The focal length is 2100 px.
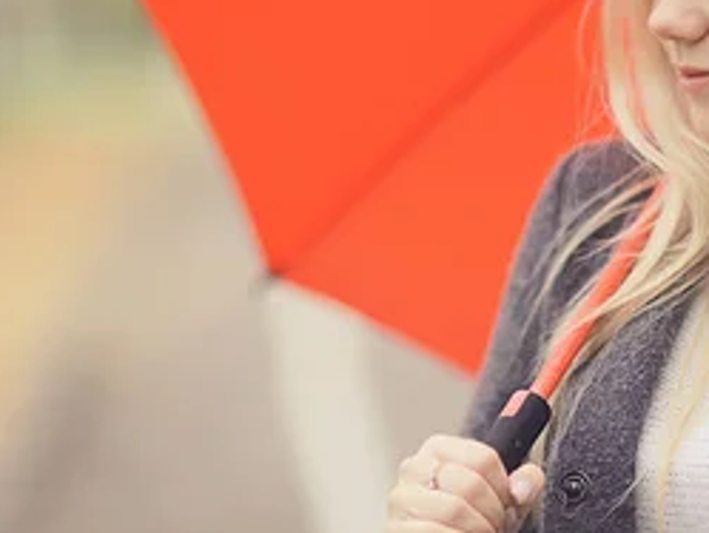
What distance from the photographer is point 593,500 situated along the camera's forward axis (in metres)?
2.43

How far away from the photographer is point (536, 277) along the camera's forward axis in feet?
8.92

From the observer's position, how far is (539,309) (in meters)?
2.69

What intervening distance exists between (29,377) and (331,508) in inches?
110

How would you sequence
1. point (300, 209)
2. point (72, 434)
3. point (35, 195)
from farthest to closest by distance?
1. point (35, 195)
2. point (72, 434)
3. point (300, 209)

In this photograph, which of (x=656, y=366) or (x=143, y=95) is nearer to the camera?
(x=656, y=366)

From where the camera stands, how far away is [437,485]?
7.53 feet

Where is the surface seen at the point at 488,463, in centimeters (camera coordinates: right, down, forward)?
(15, 21, 230)

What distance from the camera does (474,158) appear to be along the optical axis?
3.37 meters

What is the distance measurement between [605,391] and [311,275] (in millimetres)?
1065

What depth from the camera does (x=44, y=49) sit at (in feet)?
154

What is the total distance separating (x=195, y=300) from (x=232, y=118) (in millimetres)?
10736

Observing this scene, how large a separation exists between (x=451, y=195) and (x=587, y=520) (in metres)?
1.05

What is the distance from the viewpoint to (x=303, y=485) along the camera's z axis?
9.21 meters

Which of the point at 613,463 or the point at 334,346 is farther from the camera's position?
the point at 334,346

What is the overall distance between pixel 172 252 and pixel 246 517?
26.8ft

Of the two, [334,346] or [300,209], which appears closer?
[300,209]

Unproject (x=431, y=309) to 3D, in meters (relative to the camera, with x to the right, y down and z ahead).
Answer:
(0.12, 0.07, 3.42)

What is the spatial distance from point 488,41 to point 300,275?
0.51 metres

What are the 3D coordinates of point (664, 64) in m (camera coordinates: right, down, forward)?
(0.40, -0.26, 2.66)

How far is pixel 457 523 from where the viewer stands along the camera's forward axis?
2.28 m

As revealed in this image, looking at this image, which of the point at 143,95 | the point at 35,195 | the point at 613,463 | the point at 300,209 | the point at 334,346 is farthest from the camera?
the point at 143,95

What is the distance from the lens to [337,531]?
8441 mm
